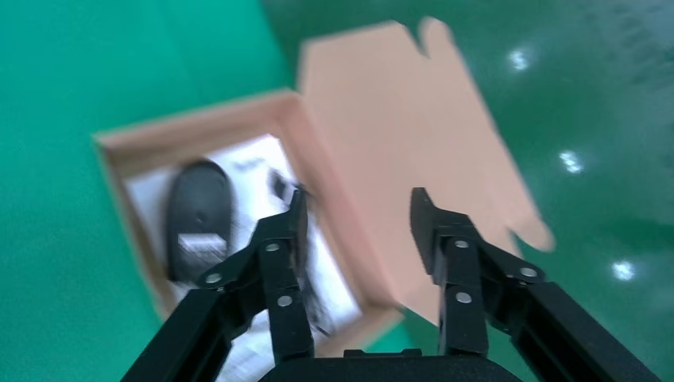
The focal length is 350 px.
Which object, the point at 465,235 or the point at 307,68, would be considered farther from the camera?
the point at 307,68

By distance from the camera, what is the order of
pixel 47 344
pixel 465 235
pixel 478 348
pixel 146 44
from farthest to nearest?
pixel 146 44
pixel 47 344
pixel 465 235
pixel 478 348

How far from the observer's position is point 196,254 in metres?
0.285

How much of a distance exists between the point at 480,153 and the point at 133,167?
362 millimetres

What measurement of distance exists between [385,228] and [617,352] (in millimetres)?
251

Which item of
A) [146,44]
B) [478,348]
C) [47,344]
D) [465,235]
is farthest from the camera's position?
[146,44]

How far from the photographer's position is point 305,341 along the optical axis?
0.263 ft

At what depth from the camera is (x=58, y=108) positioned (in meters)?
0.299

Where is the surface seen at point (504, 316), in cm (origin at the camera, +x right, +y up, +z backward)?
(5.3, -3.9, -11.0)

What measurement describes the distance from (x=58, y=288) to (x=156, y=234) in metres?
0.078

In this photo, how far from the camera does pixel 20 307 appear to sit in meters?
0.252

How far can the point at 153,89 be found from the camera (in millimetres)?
339

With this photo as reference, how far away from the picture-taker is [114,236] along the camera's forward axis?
11.42 inches

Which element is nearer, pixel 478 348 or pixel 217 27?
pixel 478 348

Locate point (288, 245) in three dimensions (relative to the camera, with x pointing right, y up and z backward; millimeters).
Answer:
(-17, -17, -118)

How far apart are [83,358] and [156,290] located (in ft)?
0.228

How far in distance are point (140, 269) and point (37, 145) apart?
13.2 cm

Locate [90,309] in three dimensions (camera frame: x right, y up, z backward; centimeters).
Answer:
(-19.6, -9.0, -26.9)

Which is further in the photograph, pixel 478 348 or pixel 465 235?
pixel 465 235

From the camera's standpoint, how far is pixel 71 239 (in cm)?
27.7

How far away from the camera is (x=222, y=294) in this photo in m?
0.097

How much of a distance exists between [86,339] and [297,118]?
25.2 centimetres

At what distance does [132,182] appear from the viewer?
302 mm
